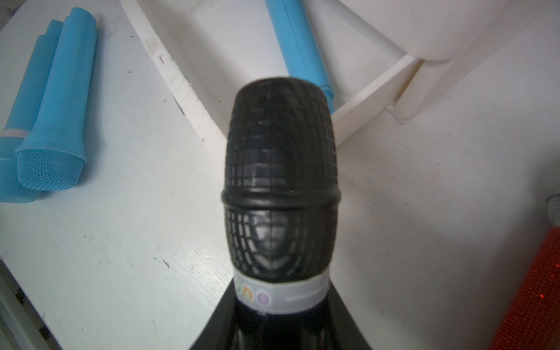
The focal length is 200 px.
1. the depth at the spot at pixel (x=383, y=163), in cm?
Approximately 17.7 centimetres
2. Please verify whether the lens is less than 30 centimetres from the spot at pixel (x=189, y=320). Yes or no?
Yes
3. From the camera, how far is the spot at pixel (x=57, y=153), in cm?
Approximately 19.9 centimetres
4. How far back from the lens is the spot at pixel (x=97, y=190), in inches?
Approximately 8.7 inches
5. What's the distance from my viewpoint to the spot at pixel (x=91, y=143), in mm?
Approximately 239 millimetres
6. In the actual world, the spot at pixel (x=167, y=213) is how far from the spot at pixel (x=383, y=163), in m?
Approximately 0.217 metres
